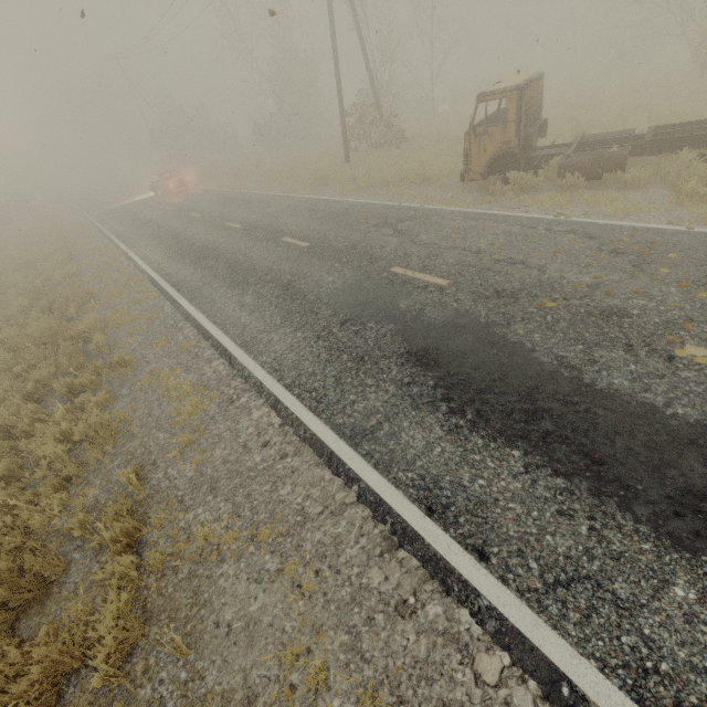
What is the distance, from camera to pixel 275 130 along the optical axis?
32.5 m

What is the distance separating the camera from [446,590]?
3.05 meters

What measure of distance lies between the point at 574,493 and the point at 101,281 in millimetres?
15650

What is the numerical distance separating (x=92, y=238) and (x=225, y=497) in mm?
23240

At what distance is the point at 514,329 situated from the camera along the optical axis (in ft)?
16.9

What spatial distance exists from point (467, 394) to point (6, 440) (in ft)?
27.8

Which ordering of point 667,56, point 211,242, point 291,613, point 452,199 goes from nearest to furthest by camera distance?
point 291,613, point 452,199, point 211,242, point 667,56

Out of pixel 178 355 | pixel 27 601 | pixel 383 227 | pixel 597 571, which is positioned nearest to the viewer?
pixel 597 571

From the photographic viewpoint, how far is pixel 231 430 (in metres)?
5.32

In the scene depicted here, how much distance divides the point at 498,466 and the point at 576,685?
5.41 ft

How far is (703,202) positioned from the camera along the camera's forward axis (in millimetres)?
7258

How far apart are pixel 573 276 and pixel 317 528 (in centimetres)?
551

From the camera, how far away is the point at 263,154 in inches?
1312

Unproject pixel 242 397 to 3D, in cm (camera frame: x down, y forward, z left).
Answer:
(72, 584, 184)

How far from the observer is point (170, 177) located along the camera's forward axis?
26594 mm

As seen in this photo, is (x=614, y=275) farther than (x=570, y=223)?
No

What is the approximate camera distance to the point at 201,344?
298 inches

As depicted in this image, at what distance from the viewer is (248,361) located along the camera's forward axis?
6.38 metres

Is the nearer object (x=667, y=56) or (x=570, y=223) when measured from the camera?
(x=570, y=223)

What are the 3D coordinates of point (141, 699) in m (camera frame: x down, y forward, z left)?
(2.94, 3.00, 1.80)

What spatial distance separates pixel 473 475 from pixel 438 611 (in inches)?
49.1

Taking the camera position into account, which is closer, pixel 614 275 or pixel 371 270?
pixel 614 275

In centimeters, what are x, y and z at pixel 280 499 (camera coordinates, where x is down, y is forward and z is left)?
(173, 419, 87)
